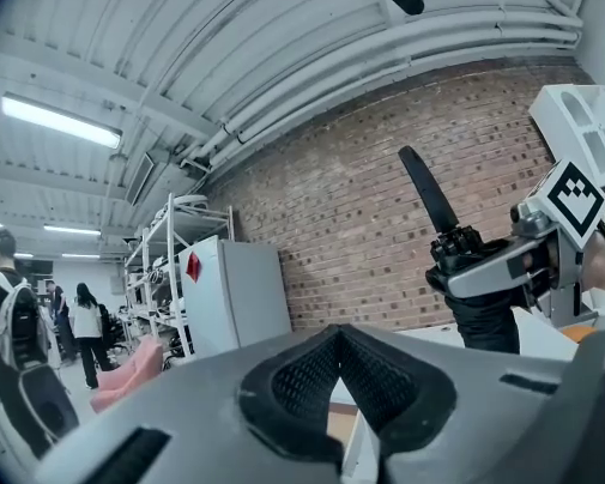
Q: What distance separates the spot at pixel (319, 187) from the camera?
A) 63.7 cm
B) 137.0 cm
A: B
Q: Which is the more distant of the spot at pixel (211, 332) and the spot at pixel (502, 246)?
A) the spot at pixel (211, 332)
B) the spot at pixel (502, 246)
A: A
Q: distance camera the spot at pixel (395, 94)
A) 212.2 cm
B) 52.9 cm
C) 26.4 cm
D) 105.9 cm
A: D
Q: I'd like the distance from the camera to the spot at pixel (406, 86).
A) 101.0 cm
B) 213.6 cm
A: A
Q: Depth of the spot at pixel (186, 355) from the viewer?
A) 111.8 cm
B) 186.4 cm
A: A
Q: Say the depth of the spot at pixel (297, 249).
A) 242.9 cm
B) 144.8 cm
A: B
